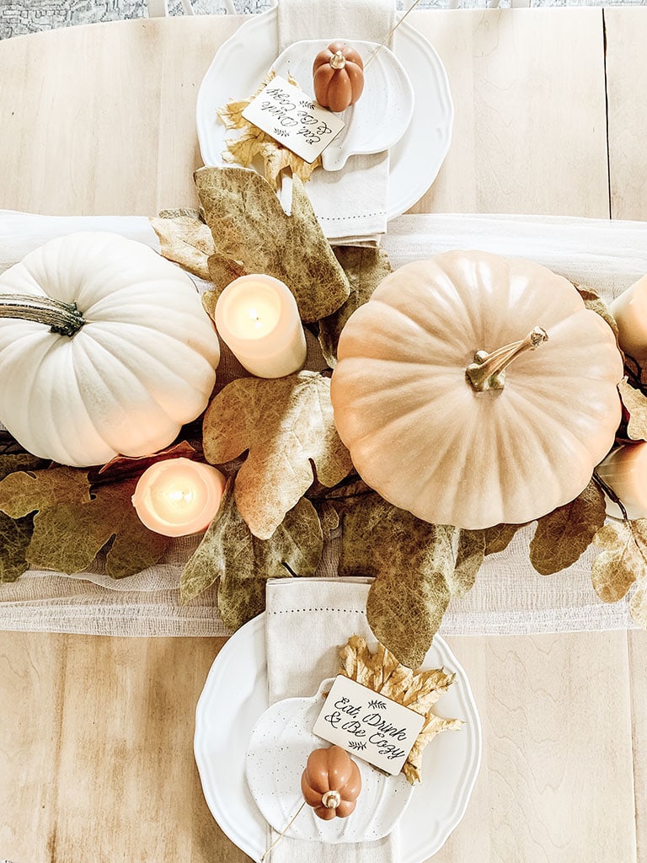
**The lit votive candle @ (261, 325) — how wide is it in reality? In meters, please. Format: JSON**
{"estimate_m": 0.072}

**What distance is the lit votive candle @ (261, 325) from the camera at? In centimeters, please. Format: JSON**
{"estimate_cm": 104.7}

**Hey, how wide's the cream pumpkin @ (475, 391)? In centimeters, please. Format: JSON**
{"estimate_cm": 24.5}

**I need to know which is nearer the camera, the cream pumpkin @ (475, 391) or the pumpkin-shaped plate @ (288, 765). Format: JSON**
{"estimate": "cream pumpkin"}

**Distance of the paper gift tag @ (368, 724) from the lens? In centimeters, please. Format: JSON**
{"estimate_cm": 110.7}

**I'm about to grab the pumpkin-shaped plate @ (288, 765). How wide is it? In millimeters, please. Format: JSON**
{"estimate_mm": 157}

